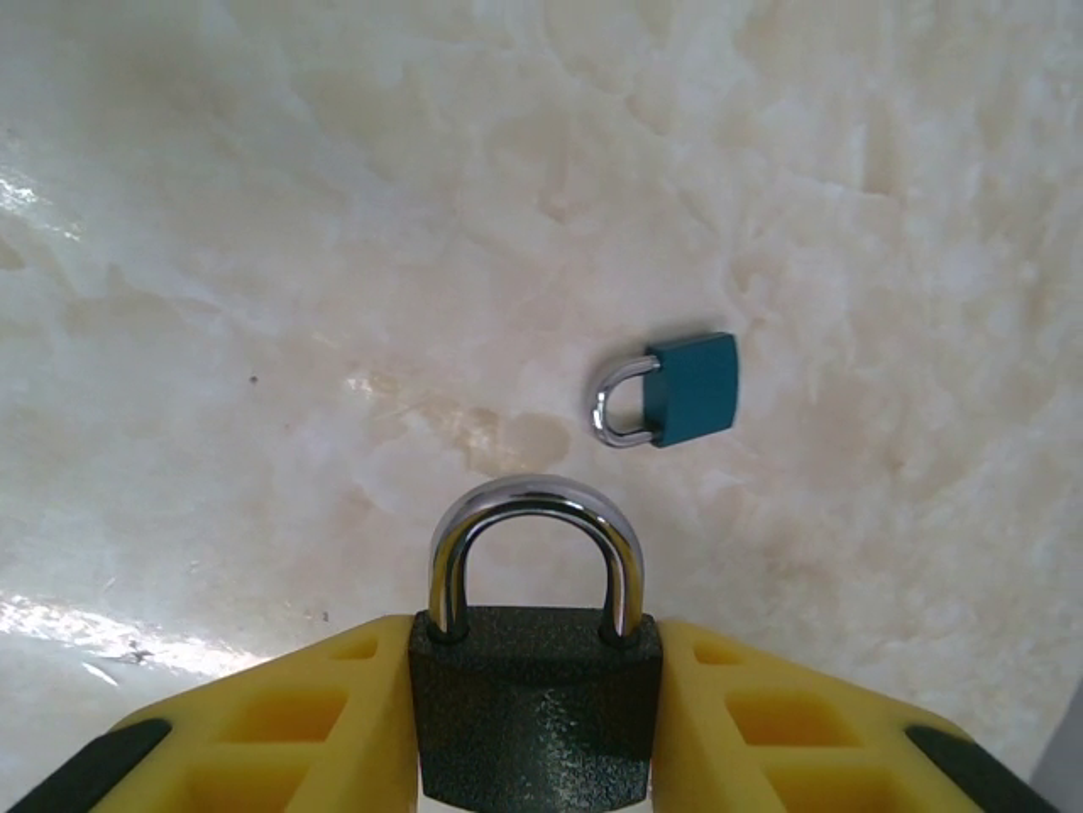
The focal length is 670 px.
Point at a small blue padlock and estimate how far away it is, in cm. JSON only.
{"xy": [689, 373], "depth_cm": 23.5}
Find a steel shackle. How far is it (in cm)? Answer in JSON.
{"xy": [525, 495], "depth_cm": 8.2}
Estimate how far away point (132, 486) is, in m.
0.172
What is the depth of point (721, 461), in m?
0.274
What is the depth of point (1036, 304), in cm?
36.5
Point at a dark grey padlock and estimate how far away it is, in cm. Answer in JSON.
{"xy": [535, 698], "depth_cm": 8.3}
